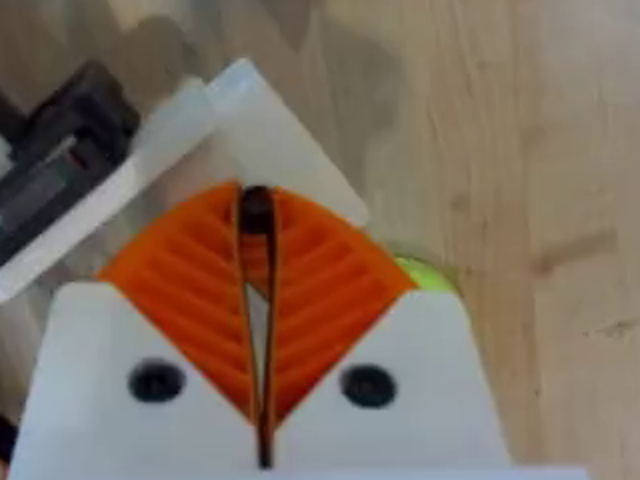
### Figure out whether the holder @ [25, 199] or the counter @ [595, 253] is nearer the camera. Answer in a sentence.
Of the holder @ [25, 199] and the counter @ [595, 253], the one nearer the lens is the holder.

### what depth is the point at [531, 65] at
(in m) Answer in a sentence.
The estimated depth of the point at [531, 65] from the camera is 0.375 m.

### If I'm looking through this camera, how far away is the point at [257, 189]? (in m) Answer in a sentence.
In this image, the depth of the point at [257, 189] is roughly 0.194 m.

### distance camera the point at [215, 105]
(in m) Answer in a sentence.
Seen from the camera, the point at [215, 105] lies at a depth of 0.187 m.

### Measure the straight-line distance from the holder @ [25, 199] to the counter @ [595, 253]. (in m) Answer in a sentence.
In the real scene, the holder @ [25, 199] and the counter @ [595, 253] are separated by 0.337 m, point to point.

